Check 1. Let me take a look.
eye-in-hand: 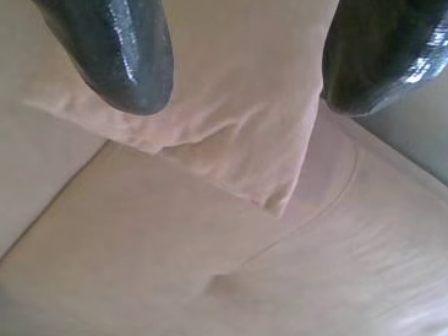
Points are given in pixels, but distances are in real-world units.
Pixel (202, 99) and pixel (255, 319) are 55.9 cm apart.
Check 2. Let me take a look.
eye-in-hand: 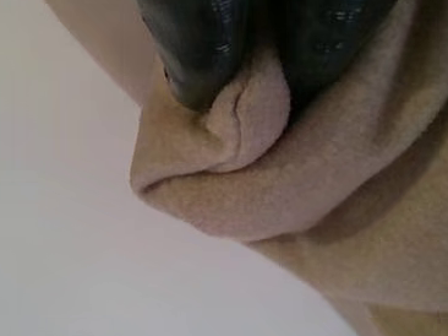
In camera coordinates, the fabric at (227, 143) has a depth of 8.0 cm.
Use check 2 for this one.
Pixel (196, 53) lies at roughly 6.8 cm from the camera.
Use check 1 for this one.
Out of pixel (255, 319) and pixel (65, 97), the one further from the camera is pixel (255, 319).
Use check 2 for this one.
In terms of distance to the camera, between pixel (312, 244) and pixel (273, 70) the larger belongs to pixel (312, 244).
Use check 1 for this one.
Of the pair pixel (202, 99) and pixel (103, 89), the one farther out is pixel (202, 99).
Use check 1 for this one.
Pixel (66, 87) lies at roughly 42.8 cm from the camera.
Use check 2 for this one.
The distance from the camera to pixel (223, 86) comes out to 7.7 cm.
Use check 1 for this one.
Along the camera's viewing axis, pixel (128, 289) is 83.1 cm out.
